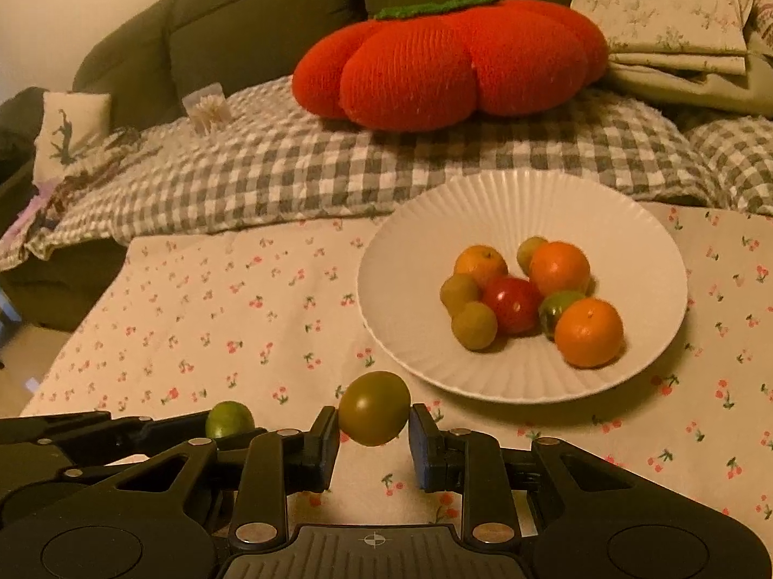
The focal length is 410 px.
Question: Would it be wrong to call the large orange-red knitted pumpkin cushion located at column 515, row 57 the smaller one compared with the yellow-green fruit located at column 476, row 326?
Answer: yes

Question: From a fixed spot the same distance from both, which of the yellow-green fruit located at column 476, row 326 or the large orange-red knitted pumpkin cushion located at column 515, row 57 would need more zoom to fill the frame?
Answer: the yellow-green fruit

